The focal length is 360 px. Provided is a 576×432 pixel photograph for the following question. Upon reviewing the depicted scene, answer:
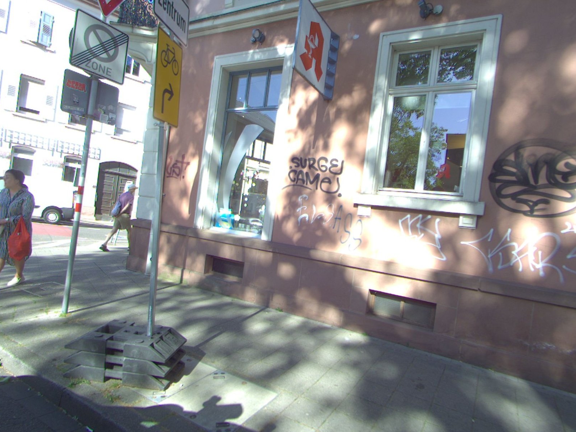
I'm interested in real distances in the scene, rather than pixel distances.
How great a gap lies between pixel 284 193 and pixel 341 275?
4.61 feet

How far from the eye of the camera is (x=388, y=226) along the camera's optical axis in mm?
4294

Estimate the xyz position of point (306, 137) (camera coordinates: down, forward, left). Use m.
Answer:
(-1.05, 4.97, -0.25)

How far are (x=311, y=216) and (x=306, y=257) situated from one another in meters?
0.55

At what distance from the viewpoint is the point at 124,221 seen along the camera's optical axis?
9.36 meters

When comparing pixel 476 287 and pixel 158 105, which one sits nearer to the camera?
pixel 158 105

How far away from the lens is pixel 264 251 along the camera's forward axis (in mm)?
5095

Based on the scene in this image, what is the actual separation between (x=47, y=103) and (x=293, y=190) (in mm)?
20707

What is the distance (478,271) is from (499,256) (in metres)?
0.25

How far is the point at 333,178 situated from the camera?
4.73 metres

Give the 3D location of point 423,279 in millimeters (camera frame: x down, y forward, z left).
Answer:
(689, 3947, -1513)

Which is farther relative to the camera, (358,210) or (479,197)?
(358,210)

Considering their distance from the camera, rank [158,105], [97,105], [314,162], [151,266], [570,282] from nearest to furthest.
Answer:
[158,105] < [570,282] < [97,105] < [314,162] < [151,266]

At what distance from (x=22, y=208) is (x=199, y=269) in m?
2.53

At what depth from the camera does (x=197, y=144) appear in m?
6.03

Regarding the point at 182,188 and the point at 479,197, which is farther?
the point at 182,188

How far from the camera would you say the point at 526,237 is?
11.8 feet

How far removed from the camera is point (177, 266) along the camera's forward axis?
19.5 feet

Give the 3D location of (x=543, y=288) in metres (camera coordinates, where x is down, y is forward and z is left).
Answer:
(0.69, 3.46, -2.52)

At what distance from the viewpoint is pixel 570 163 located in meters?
3.44

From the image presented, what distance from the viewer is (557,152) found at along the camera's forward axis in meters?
3.52

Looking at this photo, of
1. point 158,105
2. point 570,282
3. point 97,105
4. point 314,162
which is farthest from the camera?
point 314,162

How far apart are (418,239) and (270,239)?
6.79ft
